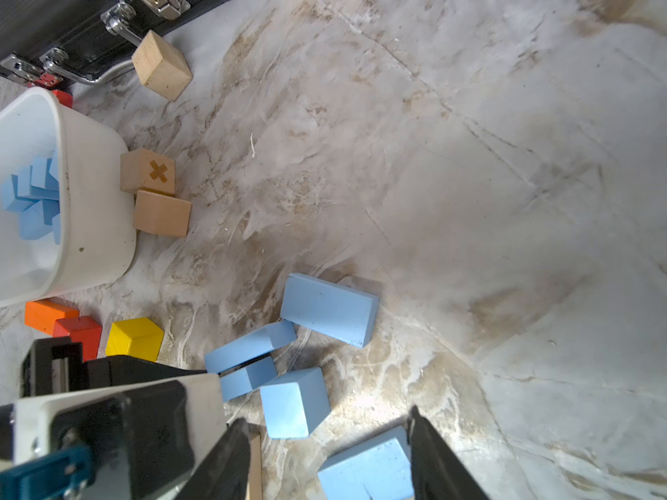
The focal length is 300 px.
If I put my fingers on the right side of the blue block at x=335, y=310, from the camera's view, are they between the blue block at x=335, y=310 and the yellow cube at x=136, y=336?
No.

The yellow cube at x=136, y=336 lands on which side, left or right, if the image is flipped side-to-side?
Right.

